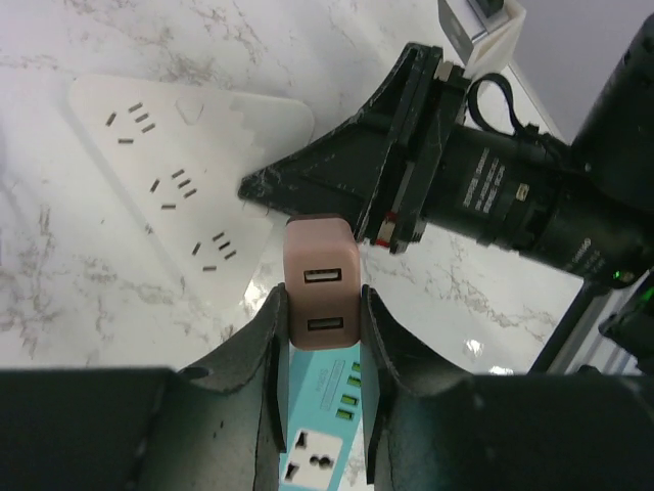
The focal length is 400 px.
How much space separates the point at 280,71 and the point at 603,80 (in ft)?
1.063

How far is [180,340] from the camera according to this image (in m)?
0.253

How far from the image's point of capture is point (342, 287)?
134 millimetres

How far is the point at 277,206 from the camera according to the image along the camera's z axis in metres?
0.224

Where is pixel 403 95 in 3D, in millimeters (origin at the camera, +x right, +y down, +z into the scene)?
(33, -71, 188)

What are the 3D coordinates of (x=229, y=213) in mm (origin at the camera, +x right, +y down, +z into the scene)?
(-70, -23, 269)

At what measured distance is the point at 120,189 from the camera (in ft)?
0.799

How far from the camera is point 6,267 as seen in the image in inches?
8.63

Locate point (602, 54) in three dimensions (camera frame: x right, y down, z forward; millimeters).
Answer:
(256, -183, 377)

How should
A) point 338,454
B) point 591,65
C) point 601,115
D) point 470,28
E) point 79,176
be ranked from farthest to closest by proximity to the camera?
point 591,65 > point 338,454 > point 79,176 > point 470,28 > point 601,115

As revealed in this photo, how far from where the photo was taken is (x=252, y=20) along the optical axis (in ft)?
0.929

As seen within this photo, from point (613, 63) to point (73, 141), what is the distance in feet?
1.505

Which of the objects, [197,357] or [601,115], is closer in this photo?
[601,115]

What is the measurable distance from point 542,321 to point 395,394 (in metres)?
0.374

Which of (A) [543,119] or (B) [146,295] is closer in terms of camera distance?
(B) [146,295]

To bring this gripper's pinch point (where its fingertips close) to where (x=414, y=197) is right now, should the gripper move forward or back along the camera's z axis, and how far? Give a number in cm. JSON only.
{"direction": "forward", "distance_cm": 4.1}

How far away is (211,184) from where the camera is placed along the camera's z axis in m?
0.266

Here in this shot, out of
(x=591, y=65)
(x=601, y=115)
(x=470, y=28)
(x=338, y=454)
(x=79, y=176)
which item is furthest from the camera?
(x=591, y=65)

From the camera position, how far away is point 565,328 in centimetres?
39.9

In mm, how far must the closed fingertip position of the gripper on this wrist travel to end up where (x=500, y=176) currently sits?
105

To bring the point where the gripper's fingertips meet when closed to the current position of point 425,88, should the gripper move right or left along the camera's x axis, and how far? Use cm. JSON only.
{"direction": "right", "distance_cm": 4.5}

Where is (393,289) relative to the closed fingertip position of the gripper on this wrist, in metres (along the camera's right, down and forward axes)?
(0.050, 0.015, 0.168)

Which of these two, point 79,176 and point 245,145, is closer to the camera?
point 79,176

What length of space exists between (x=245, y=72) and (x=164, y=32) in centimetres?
5.6

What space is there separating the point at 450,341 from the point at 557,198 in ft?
0.603

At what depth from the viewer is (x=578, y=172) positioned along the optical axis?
0.178m

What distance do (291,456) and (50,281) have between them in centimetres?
17.6
